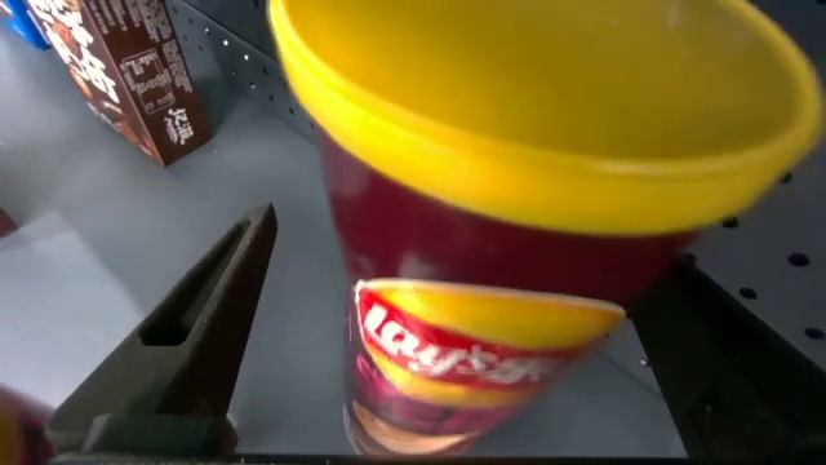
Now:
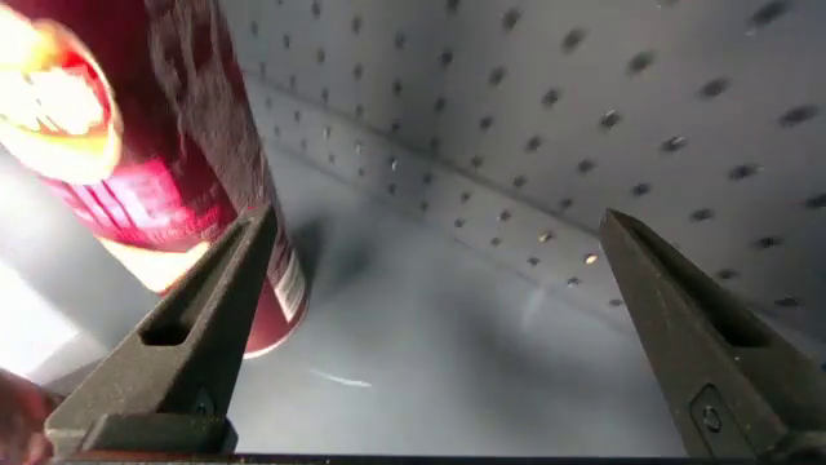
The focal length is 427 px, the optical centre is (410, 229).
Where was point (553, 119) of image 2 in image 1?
[794, 282]
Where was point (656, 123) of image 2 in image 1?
out of view
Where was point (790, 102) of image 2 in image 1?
out of view
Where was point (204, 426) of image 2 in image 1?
on the gripper
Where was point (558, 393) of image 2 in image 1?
out of view
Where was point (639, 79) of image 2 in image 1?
out of view
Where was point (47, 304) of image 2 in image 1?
hidden
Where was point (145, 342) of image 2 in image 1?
on the gripper
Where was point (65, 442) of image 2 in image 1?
on the gripper
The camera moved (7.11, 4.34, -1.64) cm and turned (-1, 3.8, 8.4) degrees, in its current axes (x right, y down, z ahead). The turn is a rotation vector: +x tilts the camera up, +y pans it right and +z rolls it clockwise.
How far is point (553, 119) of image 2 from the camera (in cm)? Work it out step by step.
In image 1: (794, 282)
Lens distortion: small
With the camera's turn undone = (794, 282) rotated by (1, -3.8, -8.4) degrees = (748, 220)
Disparity in x = 748 - 553 = 195 px
Pixels from centre = 748 - 410 = 338 px
Depth = (focal length * move right - pixels from centre * move ahead) / disparity = (427 * 7.11 - 338 * (-1.64)) / 195 = (3035.97 - (-554.32)) / 195 = 3590.29 / 195 = 18.4 cm
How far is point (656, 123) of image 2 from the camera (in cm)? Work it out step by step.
In image 1: out of view, so can't triangulate
Depth ≈ 15.7 cm
